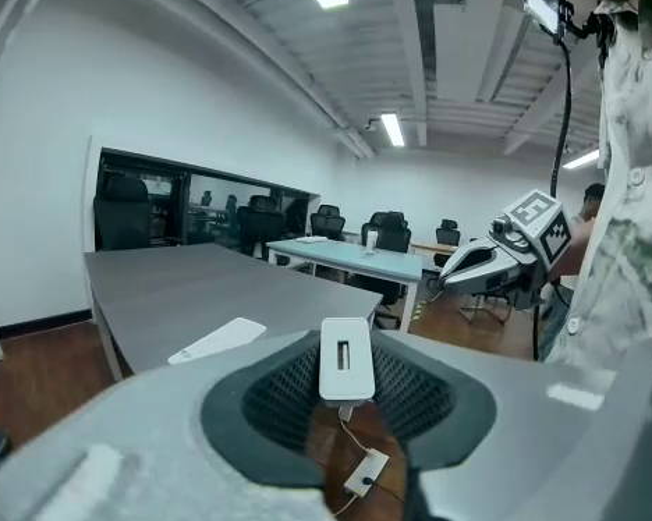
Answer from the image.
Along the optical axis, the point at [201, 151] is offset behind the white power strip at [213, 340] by 1.3 m.
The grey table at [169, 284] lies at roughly 0.7 m from the camera.
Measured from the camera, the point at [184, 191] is 1.8 m away.
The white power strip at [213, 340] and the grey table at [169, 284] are 0.4 m apart.
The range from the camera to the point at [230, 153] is 2.0 m.
